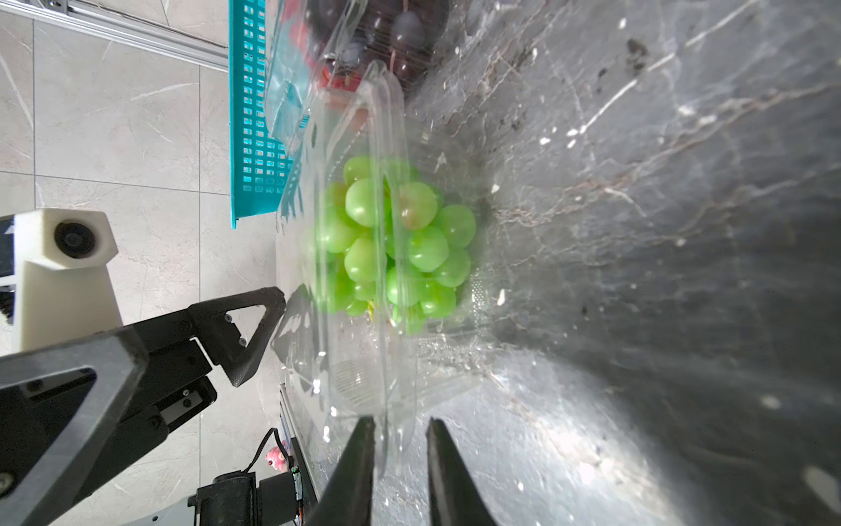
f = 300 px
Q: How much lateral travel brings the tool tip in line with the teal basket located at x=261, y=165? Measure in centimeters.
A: 18.5 centimeters left.
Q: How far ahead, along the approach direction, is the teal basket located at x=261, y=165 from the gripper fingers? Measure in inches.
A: 12.7 inches.
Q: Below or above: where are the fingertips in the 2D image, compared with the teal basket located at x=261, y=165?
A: Below.
